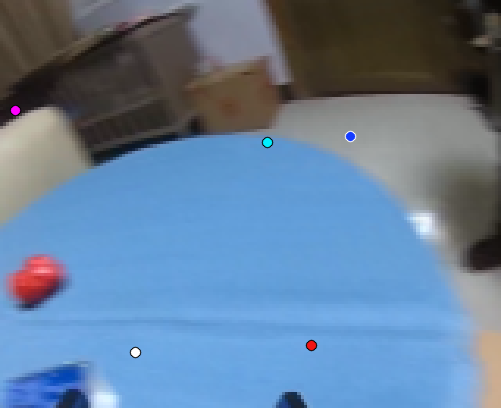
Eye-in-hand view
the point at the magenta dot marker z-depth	7.1 ft
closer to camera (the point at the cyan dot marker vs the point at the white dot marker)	The point at the white dot marker
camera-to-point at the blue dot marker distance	6.1 ft
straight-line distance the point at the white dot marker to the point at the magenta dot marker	8.4 ft
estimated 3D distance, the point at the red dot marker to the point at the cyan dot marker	1.3 ft
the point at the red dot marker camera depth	0.9 ft
